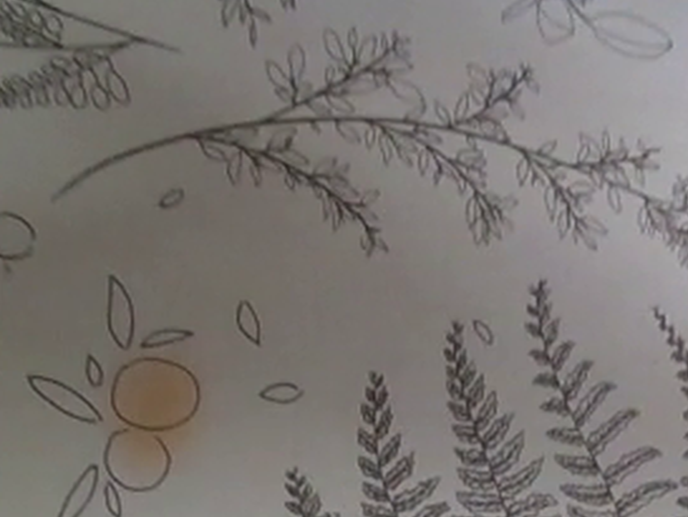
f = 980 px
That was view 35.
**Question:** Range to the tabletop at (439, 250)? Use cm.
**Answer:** 17.4 cm

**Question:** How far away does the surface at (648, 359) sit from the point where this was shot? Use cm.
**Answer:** 18.9 cm

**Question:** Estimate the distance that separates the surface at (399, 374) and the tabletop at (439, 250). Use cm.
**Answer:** 2.3 cm

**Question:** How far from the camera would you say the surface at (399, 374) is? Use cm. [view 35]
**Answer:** 16.8 cm

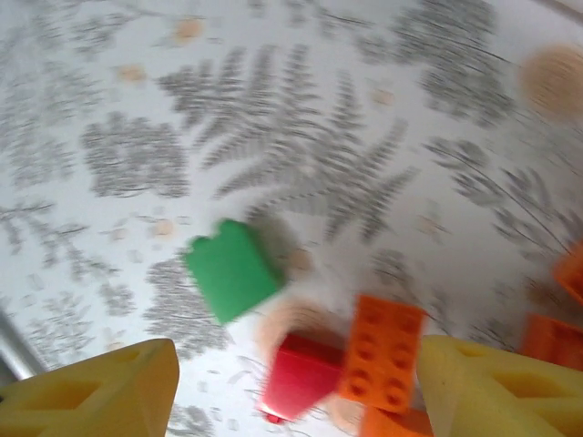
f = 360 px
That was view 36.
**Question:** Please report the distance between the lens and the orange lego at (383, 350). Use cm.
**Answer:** 16.1 cm

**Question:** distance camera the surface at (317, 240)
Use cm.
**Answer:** 19.1 cm

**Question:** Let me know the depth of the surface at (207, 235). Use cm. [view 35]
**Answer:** 15.8 cm

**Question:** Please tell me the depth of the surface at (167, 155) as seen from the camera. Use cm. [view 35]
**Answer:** 15.7 cm

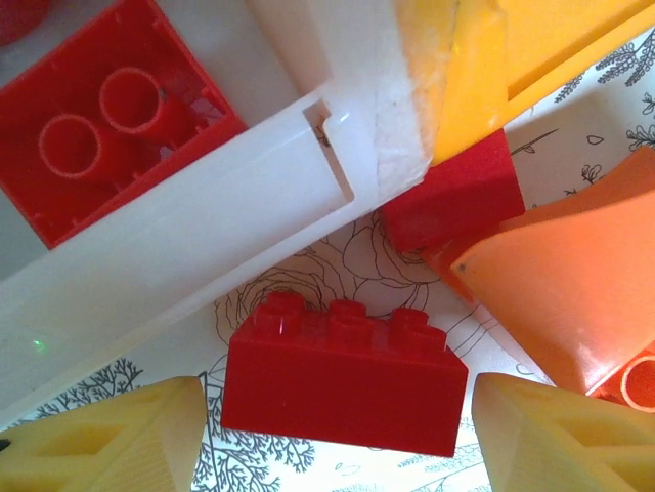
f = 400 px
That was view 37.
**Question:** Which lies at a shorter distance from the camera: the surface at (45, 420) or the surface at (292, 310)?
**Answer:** The surface at (45, 420)

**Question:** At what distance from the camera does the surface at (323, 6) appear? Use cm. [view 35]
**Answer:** 17.1 cm

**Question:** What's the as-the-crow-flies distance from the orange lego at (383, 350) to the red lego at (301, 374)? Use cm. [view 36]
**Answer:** 3.9 cm

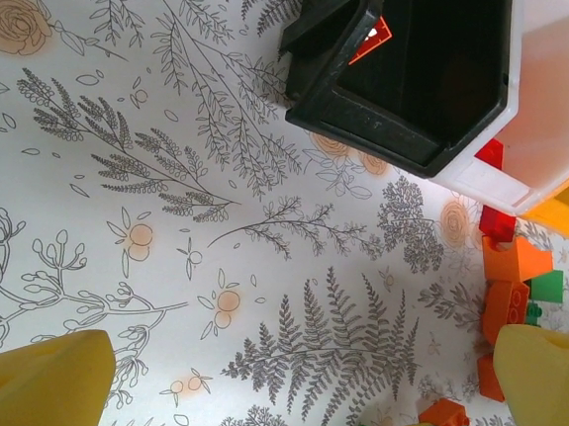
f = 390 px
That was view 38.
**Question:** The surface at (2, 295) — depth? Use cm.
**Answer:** 15.7 cm

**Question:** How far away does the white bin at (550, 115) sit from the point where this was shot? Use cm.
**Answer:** 31.0 cm

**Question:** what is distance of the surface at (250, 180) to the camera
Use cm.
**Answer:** 21.9 cm

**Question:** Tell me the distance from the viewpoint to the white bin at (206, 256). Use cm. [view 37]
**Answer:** 7.4 cm

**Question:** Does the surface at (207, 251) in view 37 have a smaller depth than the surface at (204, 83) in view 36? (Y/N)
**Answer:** Y

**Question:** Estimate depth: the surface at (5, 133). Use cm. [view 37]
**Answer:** 8.5 cm

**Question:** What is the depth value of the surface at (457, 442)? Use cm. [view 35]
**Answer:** 17.1 cm

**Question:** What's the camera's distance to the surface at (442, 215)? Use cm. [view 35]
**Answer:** 17.5 cm

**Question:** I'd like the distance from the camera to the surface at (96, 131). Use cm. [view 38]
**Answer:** 17.7 cm

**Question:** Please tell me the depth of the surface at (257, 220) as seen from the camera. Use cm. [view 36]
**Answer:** 19.6 cm

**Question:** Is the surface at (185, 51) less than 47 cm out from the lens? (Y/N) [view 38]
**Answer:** Y

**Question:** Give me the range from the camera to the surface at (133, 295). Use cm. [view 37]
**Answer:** 7.4 cm

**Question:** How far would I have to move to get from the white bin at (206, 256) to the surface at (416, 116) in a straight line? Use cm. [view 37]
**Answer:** 4.5 cm

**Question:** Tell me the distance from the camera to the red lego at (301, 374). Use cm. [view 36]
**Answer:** 15.4 cm

